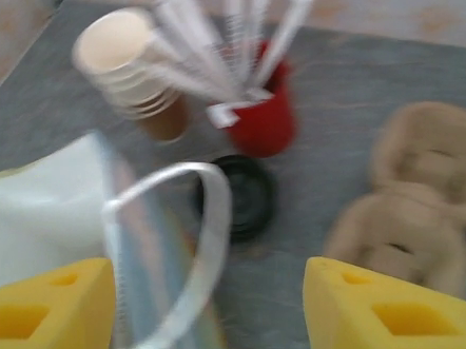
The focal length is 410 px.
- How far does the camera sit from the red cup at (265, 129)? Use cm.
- Looks like 47.1 cm.
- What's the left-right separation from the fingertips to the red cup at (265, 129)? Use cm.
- Just about 6.5 cm right.
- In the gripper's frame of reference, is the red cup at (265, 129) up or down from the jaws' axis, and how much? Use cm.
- Shift 14.2 cm down.
